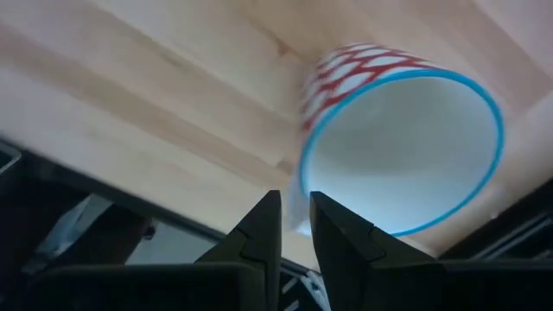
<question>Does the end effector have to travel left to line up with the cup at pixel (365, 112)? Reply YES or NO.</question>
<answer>NO</answer>
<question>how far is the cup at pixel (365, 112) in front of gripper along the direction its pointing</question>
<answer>Approximately 3.6 inches.</answer>
